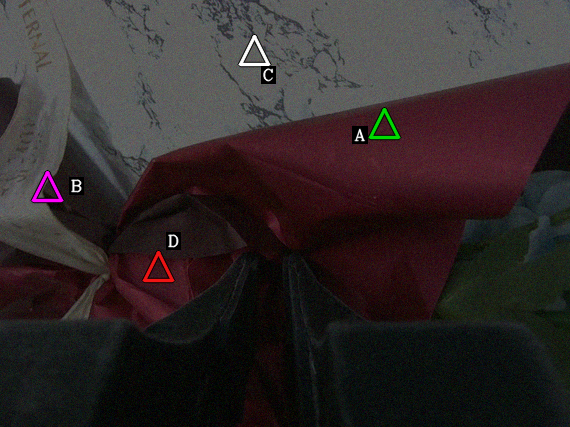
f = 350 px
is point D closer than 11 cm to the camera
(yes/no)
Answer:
No.
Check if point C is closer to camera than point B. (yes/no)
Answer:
No.
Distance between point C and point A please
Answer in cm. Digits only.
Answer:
9.6
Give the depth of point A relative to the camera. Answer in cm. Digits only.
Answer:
9.7
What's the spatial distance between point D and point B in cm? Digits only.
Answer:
5.6
